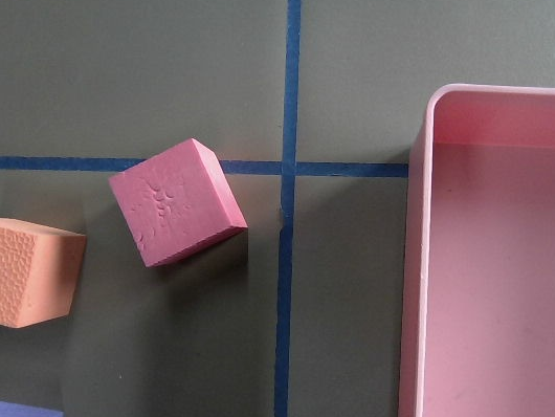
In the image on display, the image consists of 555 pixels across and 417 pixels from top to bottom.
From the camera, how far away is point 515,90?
0.244 meters

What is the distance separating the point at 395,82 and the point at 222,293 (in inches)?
7.89

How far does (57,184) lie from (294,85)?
0.194 m

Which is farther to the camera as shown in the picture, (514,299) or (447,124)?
(514,299)

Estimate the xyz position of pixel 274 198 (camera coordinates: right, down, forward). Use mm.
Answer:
(-2, -7, 357)

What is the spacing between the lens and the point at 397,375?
341 millimetres

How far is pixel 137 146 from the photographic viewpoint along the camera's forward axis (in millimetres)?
371

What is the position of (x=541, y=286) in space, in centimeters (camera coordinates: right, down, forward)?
(18.6, 5.5, 33.0)

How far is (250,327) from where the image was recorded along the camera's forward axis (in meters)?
0.354

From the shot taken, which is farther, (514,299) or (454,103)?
(514,299)

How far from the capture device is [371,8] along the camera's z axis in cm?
35.7

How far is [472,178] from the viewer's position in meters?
0.340

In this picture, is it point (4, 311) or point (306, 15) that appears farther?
point (306, 15)

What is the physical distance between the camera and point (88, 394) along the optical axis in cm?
36.4

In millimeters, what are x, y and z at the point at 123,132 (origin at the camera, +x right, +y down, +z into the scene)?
(-116, -57, 372)

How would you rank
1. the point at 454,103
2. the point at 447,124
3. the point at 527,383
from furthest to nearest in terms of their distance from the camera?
the point at 527,383
the point at 447,124
the point at 454,103

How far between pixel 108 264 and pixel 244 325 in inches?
4.40

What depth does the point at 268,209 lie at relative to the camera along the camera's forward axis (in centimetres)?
35.7

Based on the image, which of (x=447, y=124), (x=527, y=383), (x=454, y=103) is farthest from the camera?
(x=527, y=383)

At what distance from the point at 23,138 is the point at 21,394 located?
0.193m

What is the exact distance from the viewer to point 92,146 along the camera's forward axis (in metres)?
0.374

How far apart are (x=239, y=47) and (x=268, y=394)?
25.7cm

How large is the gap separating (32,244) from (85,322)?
0.084m
